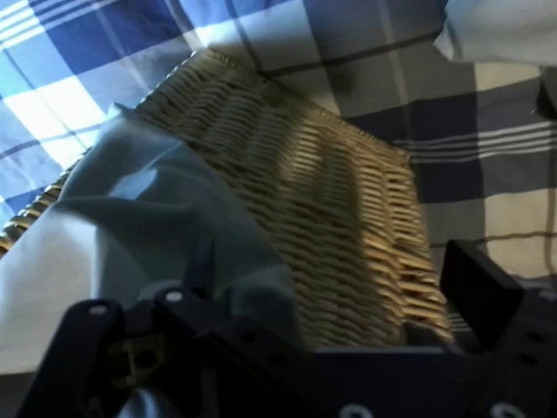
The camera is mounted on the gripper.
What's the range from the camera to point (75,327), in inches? approx. 3.8 inches
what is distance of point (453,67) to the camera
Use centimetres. approx. 49.3 centimetres
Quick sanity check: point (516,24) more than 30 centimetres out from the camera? yes
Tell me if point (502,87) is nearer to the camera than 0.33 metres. no
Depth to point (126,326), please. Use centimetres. approx. 10.7 centimetres
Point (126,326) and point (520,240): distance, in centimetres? approx. 64.6 centimetres
